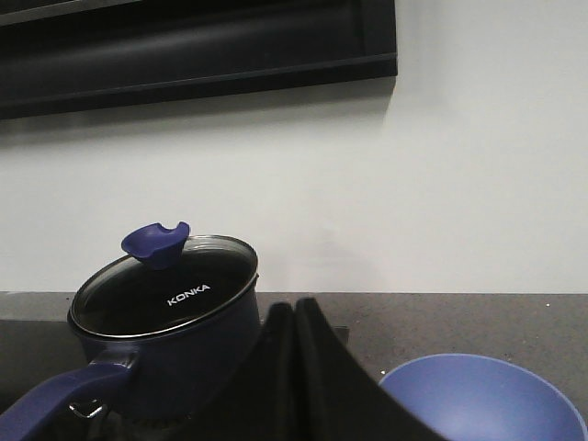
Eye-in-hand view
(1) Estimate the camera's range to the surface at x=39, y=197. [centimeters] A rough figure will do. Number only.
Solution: 75
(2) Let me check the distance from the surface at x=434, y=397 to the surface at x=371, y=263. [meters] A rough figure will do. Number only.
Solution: 0.28
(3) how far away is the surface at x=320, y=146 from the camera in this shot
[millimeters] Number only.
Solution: 618
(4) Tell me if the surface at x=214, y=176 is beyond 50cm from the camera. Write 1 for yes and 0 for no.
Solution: 1
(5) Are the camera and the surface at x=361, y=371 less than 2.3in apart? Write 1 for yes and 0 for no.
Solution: 0
